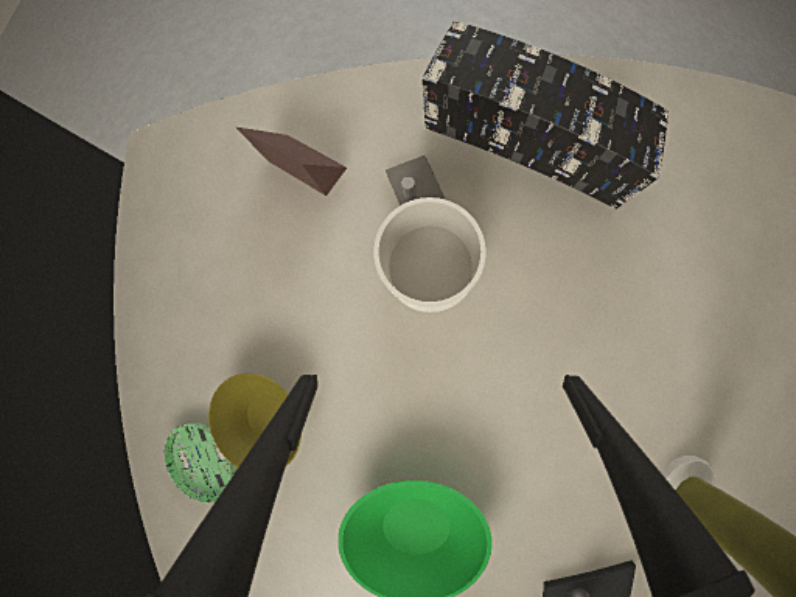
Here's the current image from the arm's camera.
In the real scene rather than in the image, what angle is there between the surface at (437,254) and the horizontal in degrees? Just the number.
0
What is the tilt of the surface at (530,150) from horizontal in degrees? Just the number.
90
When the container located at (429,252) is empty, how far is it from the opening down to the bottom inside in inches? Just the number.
2.8
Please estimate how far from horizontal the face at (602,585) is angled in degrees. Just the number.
0
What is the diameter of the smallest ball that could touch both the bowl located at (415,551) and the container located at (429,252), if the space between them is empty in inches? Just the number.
6.1
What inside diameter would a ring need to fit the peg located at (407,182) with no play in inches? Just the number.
0.5
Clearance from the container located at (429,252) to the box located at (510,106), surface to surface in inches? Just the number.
3.9
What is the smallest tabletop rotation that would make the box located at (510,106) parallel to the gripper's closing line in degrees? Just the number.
23
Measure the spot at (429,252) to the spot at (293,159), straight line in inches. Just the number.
6.3
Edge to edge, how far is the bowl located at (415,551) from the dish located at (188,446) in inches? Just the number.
5.5
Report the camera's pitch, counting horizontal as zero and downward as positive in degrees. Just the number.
82
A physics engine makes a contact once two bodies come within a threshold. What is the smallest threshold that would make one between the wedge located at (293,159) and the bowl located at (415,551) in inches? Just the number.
11.6
